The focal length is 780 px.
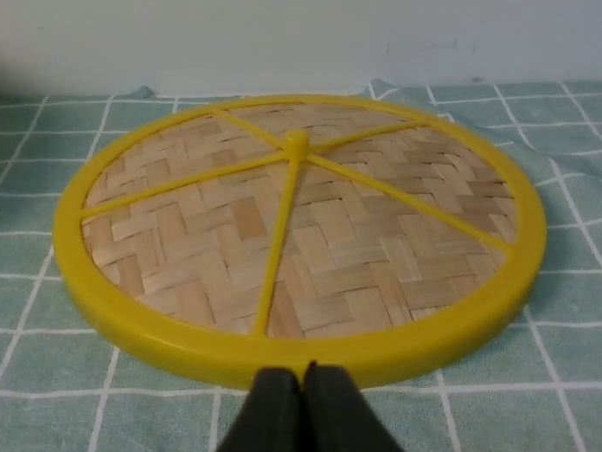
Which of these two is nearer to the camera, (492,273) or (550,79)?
(492,273)

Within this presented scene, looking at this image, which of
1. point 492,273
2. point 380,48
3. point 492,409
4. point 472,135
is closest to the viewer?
point 492,409

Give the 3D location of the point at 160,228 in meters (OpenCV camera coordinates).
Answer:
(-0.069, 0.001, 0.382)

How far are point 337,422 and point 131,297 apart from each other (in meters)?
0.264

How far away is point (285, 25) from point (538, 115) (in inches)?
7.22

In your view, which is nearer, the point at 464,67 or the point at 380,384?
the point at 380,384

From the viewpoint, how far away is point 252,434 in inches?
3.66

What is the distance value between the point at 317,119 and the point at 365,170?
0.078 m

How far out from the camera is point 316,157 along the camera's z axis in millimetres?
405

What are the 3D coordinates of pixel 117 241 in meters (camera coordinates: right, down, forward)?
(-0.090, 0.007, 0.381)

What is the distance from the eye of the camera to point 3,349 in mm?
346

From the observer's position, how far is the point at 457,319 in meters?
0.333

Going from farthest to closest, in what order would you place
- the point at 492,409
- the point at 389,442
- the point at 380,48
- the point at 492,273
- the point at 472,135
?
the point at 380,48 > the point at 472,135 > the point at 492,273 > the point at 492,409 > the point at 389,442

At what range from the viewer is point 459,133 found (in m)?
0.461

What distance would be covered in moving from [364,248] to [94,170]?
0.174 meters

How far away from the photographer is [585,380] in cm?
32.9

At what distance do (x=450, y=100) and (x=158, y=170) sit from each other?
230mm

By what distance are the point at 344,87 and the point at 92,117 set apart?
182mm

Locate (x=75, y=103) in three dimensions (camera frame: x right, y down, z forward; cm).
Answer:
(-16.0, -8.7, 55.3)

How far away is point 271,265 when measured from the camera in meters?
0.354

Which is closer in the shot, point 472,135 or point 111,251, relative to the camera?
point 111,251

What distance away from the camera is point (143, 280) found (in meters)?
0.355

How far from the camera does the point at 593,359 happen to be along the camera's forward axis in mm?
339
